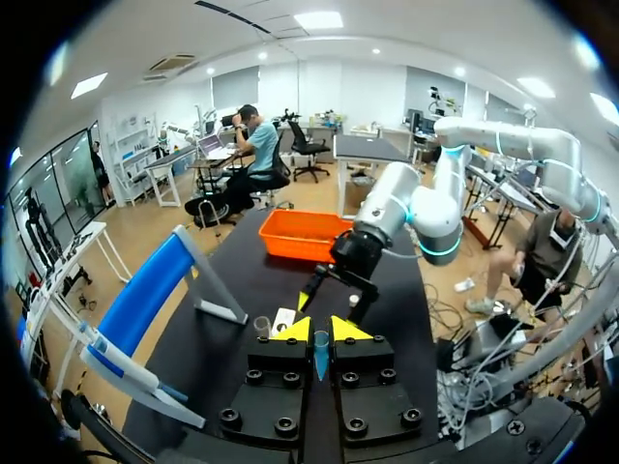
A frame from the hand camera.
Give me the depth of the spot at (316, 226). Round it. Don't use digits. -> twenty-eight inches
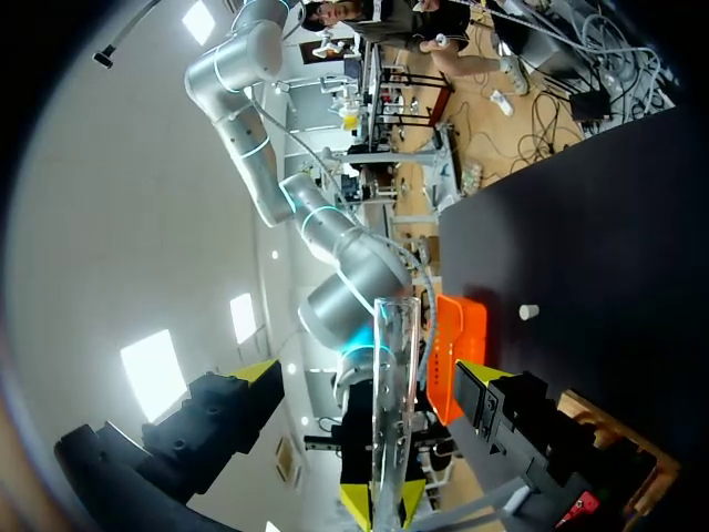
Give me the depth of the spot at (202, 217). Round it. Don't use digits. -> eighty-two inches
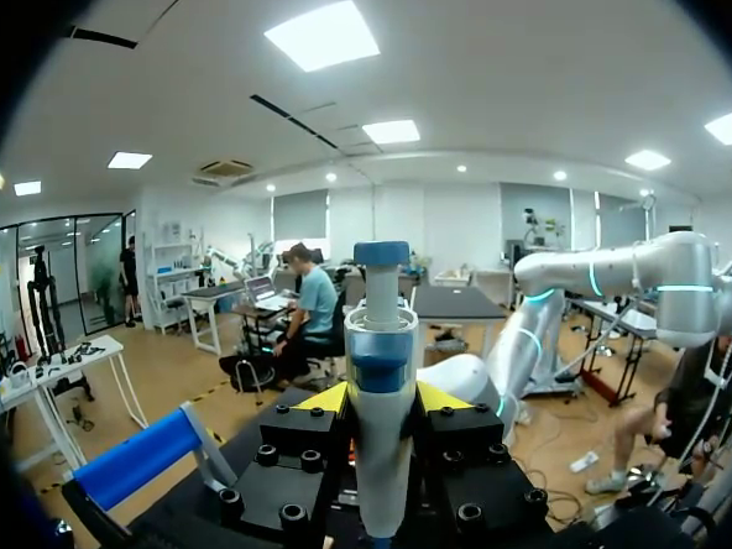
Give me the depth of the spot at (282, 124). Round it. Don't use digits. -> ninety-seven inches
